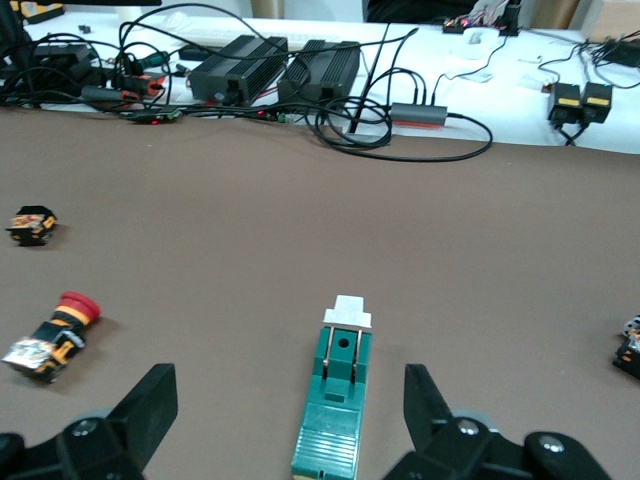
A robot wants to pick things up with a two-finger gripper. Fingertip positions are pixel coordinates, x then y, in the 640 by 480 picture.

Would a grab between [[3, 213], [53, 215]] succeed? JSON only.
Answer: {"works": false, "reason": "slips"}

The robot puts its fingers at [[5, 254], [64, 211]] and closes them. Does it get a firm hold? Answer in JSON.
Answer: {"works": true}

